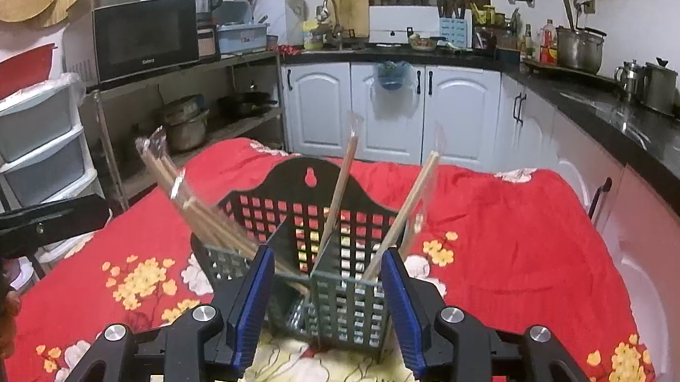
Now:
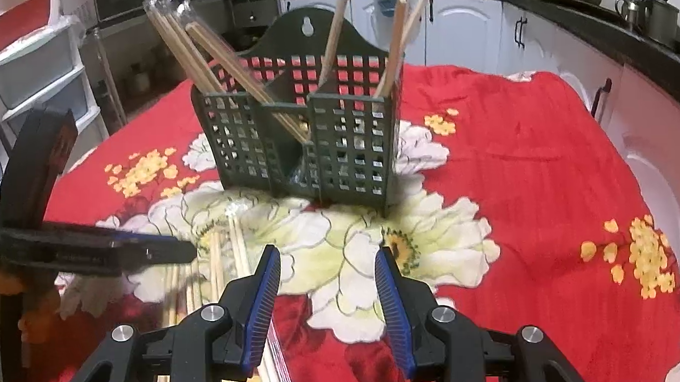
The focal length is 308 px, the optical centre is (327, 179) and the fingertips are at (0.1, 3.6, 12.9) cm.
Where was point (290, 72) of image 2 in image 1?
[292, 219]
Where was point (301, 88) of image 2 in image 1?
[302, 234]
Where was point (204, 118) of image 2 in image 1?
[205, 263]
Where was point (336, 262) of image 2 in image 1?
out of view
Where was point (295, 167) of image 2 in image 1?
[295, 308]
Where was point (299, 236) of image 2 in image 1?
out of view
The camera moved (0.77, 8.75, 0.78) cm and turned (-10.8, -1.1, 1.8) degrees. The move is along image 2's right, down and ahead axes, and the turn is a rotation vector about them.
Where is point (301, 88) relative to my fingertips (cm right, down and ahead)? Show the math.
Same point in image 1: (302, 234)
Lens distortion: small
Corrected for the turn = (302, 234) rotated by (10.8, 1.1, -1.8) degrees = (309, 176)
Shift in y = 176 - 88 = 88 px
Pixels from centre = 176 - 179 = -3 px
Depth = (focal length * move down - pixels from centre * move ahead) / shift = (308 * 8.75 - (-3) * 0.78) / 88 = (2695 - (-2.34)) / 88 = 2697.34 / 88 = 30.7 cm
Right of the camera ~ -2.7 cm
Down from the camera ~ -9.4 cm
From the fingertips = (right, down, depth) - fingertips = (-2.7, -9.4, 30.7) - (0.1, 3.6, 12.9) = (-2.8, -13.0, 17.8) cm
Between the fingers? no
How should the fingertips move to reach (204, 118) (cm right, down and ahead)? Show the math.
Same point in image 1: (205, 263)
Lens distortion: too large to triangulate
Depth by eye ~ 26.5 cm
Right of the camera ~ -11.4 cm
Down from the camera ~ -5.7 cm
From the fingertips = (right, down, depth) - fingertips = (-11.4, -5.7, 26.5) - (0.1, 3.6, 12.9) = (-11.5, -9.3, 13.6) cm
Between the fingers? no
